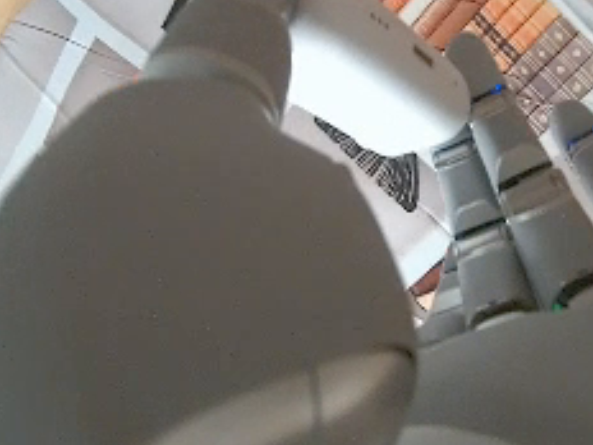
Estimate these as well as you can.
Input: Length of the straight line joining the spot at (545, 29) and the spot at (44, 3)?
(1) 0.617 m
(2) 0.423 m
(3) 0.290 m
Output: 2
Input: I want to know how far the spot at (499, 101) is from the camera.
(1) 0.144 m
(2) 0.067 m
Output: 1
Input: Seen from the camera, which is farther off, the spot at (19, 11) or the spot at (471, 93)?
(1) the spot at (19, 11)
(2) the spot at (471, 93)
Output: 1
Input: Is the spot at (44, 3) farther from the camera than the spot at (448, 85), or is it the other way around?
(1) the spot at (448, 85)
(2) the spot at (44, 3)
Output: 2
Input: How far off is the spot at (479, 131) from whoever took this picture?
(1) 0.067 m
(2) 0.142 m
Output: 2
